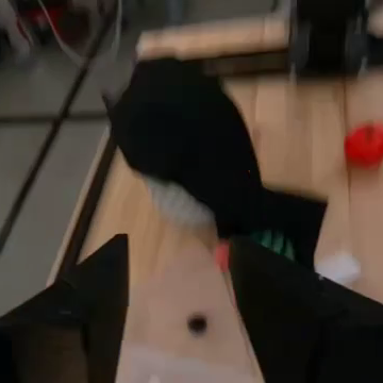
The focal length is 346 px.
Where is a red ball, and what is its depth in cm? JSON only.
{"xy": [369, 144], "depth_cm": 45.7}
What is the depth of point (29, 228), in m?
1.796
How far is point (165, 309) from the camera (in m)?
0.464
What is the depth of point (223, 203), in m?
0.405
